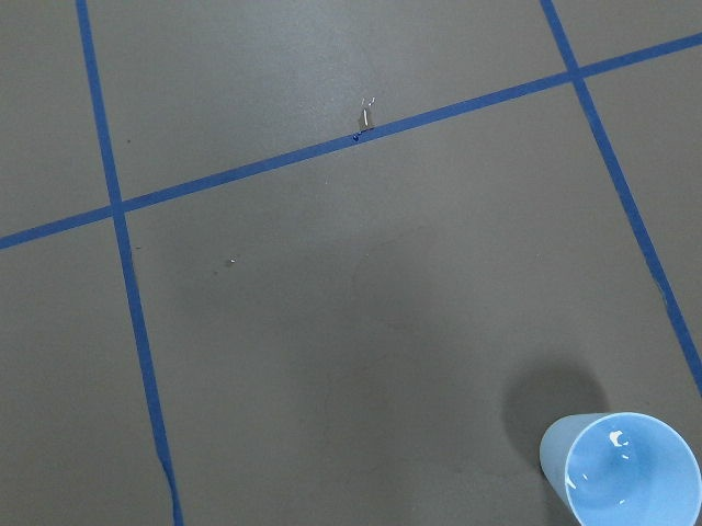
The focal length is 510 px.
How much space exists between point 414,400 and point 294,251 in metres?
0.152

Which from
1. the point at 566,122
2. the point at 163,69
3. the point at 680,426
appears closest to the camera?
the point at 680,426

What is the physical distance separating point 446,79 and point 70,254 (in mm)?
355

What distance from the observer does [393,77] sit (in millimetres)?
442

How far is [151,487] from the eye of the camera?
387mm

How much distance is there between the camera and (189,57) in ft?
1.496

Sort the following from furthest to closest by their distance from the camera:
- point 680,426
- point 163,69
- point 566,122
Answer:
point 163,69 > point 566,122 > point 680,426

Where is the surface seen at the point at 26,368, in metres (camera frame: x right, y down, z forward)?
(-0.263, 0.087, 0.409)

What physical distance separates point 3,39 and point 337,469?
49.0cm

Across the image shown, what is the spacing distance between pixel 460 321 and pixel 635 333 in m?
0.135

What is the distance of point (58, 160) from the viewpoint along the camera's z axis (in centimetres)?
44.3

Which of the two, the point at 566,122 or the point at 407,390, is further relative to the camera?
the point at 566,122

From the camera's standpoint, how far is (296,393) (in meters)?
0.395

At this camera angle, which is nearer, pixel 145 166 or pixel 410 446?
pixel 410 446

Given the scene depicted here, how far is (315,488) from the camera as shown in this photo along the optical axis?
1.247 feet

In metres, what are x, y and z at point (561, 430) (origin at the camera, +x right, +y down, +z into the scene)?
(0.147, 0.119, 0.355)

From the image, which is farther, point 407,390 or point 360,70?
point 360,70

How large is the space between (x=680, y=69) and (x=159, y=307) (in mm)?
483

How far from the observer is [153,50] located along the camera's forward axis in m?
0.459

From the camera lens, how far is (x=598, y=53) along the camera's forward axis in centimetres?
43.7

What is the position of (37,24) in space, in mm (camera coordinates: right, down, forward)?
(-294, -222, 471)

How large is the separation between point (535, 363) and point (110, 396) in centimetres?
33.5

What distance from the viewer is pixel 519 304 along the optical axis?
0.399 metres
